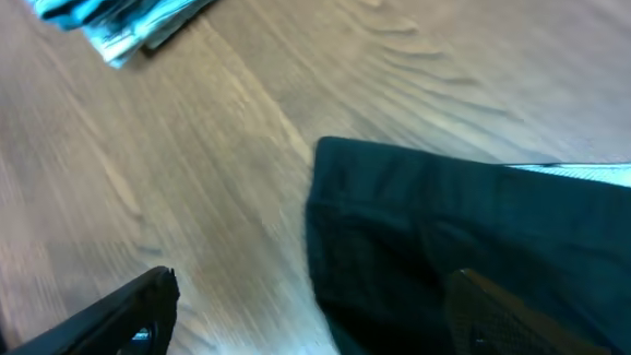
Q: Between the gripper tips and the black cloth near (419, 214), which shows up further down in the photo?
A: the gripper tips
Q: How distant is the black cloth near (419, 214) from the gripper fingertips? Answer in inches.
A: 6.4 inches
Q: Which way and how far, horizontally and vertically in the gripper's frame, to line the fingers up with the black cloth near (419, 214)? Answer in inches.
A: 2.8 inches to the right, 2.5 inches down
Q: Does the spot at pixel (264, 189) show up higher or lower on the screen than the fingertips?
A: higher
